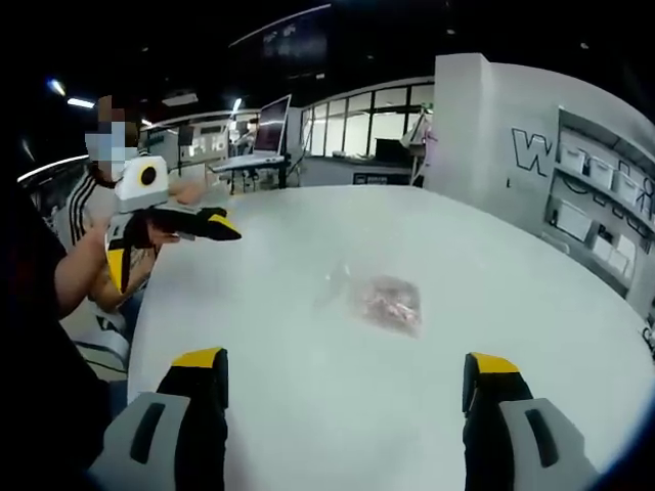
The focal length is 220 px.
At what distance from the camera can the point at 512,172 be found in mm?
1633

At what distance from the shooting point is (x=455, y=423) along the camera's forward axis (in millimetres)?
121

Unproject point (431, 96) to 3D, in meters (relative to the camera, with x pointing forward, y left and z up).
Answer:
(2.618, -1.505, 2.622)

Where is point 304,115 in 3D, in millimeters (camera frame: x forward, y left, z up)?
(4833, 954, 3746)

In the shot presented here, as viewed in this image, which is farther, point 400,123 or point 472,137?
point 400,123

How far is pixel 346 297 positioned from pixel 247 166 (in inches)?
25.13

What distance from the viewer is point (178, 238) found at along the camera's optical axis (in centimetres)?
25.1

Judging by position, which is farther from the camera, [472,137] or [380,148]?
[380,148]

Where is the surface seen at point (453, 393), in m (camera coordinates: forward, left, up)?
(0.149, -0.105, -0.128)

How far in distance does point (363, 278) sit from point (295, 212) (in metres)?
0.34

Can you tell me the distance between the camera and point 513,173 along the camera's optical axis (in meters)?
1.63

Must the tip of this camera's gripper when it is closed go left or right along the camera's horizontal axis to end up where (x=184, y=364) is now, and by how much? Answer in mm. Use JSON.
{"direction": "left", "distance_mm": 82}

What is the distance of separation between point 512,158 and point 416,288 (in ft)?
7.89

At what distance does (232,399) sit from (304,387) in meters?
0.06

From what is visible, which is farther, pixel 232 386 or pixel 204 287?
pixel 204 287

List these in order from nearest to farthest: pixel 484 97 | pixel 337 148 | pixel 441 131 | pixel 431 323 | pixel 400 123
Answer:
pixel 431 323
pixel 484 97
pixel 441 131
pixel 400 123
pixel 337 148

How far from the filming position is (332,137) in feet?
15.77

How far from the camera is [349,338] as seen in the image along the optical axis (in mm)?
212

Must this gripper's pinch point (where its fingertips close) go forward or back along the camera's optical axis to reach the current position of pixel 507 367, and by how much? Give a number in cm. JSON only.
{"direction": "back", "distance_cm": 5.6}

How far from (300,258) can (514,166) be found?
2.47 meters

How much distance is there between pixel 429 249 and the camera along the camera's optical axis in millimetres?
429

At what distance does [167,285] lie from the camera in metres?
0.24

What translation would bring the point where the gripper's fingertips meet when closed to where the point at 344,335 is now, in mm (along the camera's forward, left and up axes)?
(88, 7, -28)

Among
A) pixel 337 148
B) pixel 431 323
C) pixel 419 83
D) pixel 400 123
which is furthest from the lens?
pixel 337 148

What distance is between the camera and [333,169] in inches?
101.26

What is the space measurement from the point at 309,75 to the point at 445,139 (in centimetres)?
231.7

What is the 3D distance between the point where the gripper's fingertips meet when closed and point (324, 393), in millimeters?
70
